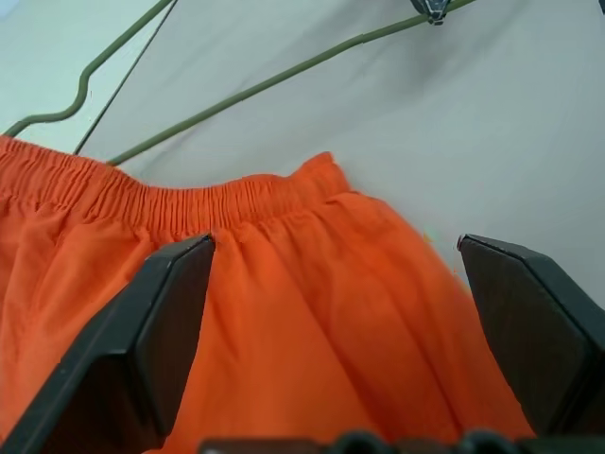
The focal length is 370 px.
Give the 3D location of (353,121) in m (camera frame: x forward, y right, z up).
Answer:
(0.230, 0.032, 0.066)

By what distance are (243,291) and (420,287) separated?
0.073m

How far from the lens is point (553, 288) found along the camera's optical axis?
0.069 m

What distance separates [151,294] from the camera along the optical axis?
6.8 cm

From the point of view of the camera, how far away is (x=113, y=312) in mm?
64

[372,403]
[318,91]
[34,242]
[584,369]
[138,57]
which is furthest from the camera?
[138,57]

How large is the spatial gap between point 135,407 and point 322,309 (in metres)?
0.097

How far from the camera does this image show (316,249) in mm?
168

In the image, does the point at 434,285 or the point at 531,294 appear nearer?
the point at 531,294

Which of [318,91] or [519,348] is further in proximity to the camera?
[318,91]

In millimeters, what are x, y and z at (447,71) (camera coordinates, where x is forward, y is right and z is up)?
(232, 92, 98)

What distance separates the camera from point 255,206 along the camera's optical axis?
187 mm

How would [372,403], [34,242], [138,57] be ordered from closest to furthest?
1. [372,403]
2. [34,242]
3. [138,57]

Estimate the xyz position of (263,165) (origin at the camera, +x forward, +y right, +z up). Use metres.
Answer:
(0.232, -0.024, 0.039)

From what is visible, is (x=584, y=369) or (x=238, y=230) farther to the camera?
(x=238, y=230)

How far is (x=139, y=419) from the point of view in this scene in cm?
6.5

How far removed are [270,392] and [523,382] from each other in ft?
0.289

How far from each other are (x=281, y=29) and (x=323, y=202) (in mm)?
209

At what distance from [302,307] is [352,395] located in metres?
0.037

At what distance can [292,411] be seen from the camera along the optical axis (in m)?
0.131

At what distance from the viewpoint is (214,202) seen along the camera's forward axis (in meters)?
0.192

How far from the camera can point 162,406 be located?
6.7cm

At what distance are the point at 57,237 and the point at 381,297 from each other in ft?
0.482
